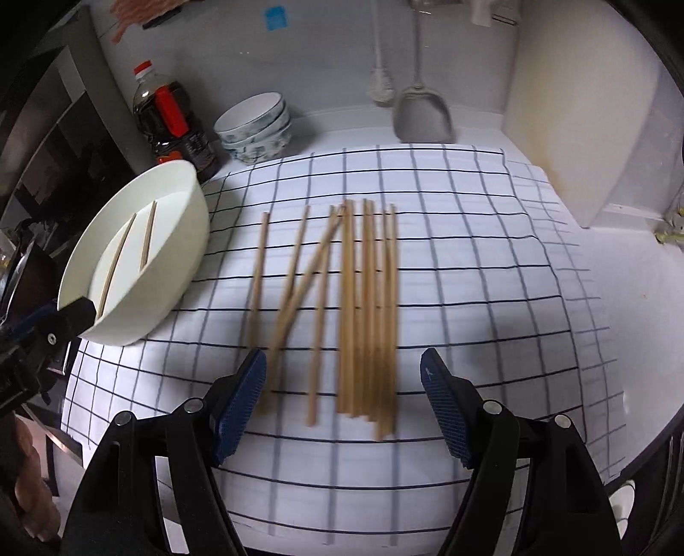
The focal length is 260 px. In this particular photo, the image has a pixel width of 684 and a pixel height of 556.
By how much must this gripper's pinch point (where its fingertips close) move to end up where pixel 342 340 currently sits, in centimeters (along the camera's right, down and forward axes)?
(-0.2, 0.5, 9.3)

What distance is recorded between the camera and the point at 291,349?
0.23 meters

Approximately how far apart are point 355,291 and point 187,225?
0.19 metres

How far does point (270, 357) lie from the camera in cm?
22.3

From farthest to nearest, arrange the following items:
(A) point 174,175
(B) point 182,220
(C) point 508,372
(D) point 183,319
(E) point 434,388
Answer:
1. (A) point 174,175
2. (D) point 183,319
3. (B) point 182,220
4. (C) point 508,372
5. (E) point 434,388

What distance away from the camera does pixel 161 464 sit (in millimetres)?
170

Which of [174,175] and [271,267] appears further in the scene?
[174,175]

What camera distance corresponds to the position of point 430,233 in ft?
0.89

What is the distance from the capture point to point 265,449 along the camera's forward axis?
0.18 meters

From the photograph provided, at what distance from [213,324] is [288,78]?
0.40m

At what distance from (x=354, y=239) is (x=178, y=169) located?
0.943 feet

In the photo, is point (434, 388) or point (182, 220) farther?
point (182, 220)

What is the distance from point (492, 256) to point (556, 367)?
134 millimetres

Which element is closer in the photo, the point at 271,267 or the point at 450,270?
the point at 450,270

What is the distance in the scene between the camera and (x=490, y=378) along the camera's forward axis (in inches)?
7.48

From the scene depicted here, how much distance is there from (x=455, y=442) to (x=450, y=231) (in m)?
0.24

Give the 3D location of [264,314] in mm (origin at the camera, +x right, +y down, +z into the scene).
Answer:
(-77, 21, 247)

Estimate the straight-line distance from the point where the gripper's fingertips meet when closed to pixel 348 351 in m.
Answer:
0.09

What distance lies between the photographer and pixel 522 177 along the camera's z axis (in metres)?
0.29

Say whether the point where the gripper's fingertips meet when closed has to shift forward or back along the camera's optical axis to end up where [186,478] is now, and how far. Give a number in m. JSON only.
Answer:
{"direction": "back", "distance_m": 0.086}

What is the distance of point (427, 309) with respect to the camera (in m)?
0.23

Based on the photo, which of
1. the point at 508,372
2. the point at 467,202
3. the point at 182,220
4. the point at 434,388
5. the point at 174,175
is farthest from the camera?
the point at 174,175

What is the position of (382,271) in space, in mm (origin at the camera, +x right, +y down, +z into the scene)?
(37, -20, 251)

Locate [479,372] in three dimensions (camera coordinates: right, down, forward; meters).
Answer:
(0.115, 0.068, 0.194)

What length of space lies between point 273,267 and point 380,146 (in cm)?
22.7

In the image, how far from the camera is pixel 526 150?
33.3 centimetres

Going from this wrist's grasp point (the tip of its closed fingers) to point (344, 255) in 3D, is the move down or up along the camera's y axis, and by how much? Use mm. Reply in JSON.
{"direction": "up", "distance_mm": 73}
